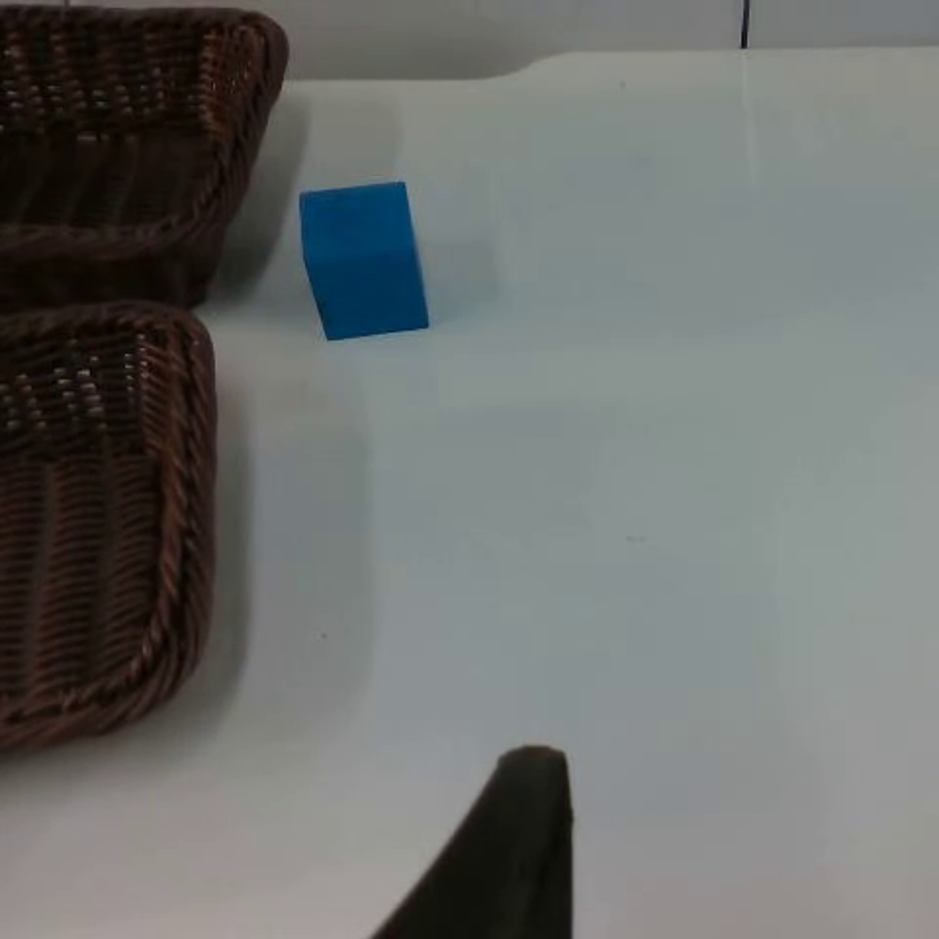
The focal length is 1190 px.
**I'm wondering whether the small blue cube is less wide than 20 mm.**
No

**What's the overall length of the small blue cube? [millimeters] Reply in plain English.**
It measures roughly 68 mm.

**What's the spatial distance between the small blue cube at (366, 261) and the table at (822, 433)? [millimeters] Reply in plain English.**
~215 mm

